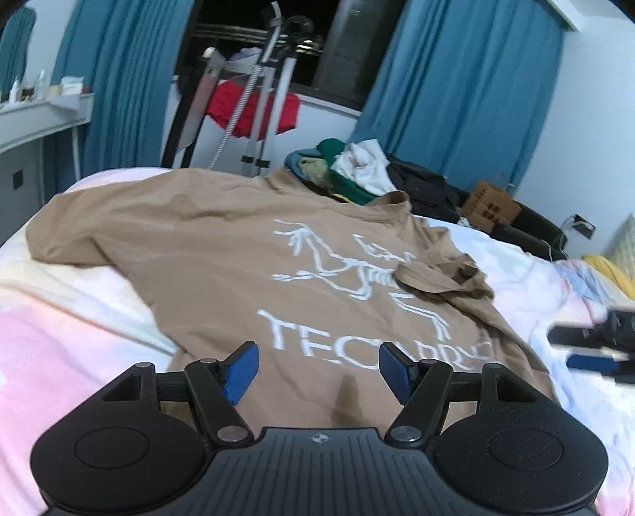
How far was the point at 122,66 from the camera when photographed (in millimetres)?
1124

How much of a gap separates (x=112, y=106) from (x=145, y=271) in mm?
1803

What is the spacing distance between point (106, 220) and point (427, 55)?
1602 millimetres

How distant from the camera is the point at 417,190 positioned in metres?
1.152

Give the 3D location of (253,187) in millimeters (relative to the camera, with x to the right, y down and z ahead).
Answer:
(-99, -127, 417)

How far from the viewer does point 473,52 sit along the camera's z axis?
1141 millimetres

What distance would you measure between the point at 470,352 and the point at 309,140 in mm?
1527

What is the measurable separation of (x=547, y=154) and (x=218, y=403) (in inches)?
80.98

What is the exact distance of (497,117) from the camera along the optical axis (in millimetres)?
1327

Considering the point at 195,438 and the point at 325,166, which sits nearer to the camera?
the point at 195,438

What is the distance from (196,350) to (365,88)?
1.725 m

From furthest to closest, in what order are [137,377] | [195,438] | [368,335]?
[368,335], [137,377], [195,438]

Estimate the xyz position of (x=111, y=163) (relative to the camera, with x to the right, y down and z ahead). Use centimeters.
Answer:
(-129.4, -68.0, 140.2)

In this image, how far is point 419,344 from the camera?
253 millimetres

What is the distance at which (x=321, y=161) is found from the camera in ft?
4.123

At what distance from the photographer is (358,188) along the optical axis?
3.537 feet

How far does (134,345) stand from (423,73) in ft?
5.368

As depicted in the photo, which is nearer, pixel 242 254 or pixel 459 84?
pixel 242 254

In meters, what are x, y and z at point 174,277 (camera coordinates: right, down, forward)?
(-0.121, 0.004, 0.225)

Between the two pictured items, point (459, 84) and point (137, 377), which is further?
point (459, 84)

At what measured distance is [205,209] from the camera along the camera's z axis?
1.047 ft

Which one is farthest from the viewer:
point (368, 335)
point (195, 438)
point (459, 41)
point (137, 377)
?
point (459, 41)

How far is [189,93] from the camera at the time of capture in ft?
2.302
